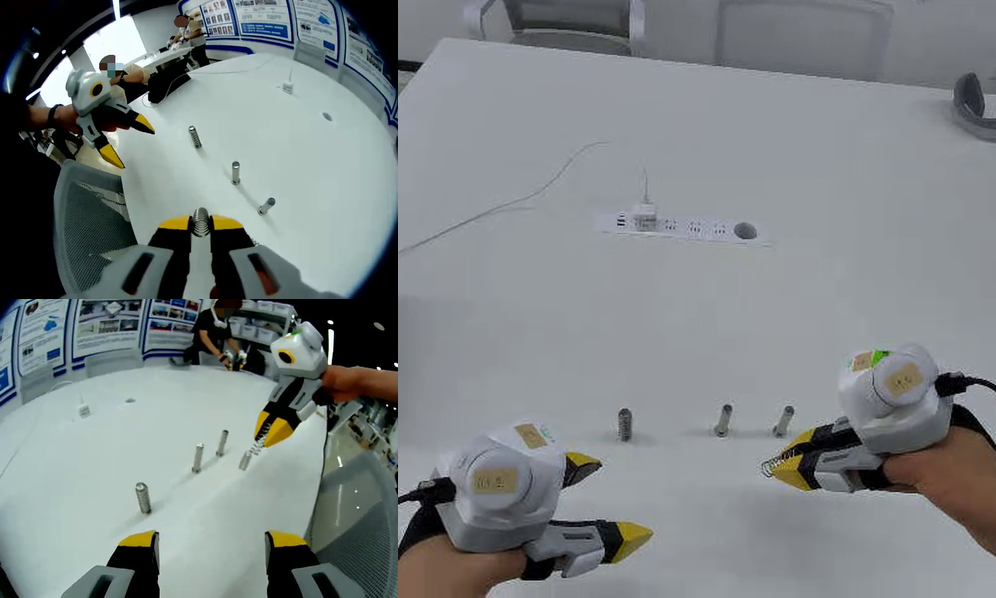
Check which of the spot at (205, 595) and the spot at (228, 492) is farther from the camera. Seen from the camera, of the spot at (205, 595) and the spot at (228, 492) the further one is the spot at (228, 492).
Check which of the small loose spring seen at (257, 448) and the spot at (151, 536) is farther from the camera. Seen from the camera, of the small loose spring seen at (257, 448) and the spot at (151, 536) the further one is the small loose spring seen at (257, 448).
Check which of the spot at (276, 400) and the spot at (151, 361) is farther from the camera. Seen from the camera, of the spot at (276, 400) and the spot at (151, 361) the further one is the spot at (151, 361).
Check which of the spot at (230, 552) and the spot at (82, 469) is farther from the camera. Seen from the camera, of the spot at (230, 552) and the spot at (82, 469) the further one is the spot at (82, 469).
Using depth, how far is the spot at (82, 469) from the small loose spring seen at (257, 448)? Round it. The distance separating the spot at (82, 469) and the small loose spring seen at (257, 448) is roughly 31 cm.
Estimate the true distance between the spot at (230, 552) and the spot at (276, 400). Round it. The straight-line distance between the spot at (230, 552) and the spot at (276, 400) is 23 cm.
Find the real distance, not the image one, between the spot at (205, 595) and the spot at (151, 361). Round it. Going straight from the spot at (205, 595) to the spot at (151, 361) covers 257 cm.
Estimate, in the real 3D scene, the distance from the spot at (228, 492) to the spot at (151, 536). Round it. Straight-line distance, the spot at (228, 492) to the spot at (151, 536): 19 cm.
